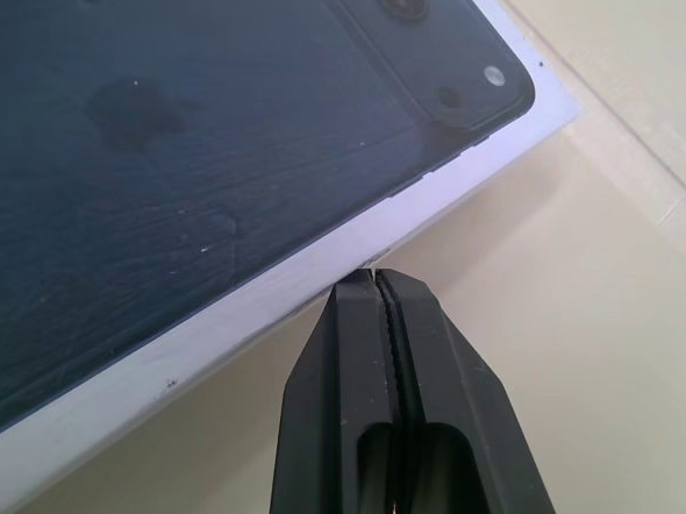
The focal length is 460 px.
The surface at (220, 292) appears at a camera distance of eighty-two millimetres.
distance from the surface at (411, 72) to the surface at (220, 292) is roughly seventy-three millimetres
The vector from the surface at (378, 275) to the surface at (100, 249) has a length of fifty-two millimetres.
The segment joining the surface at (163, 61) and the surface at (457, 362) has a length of eighty-one millimetres.
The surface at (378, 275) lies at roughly ninety-five millimetres from the camera.
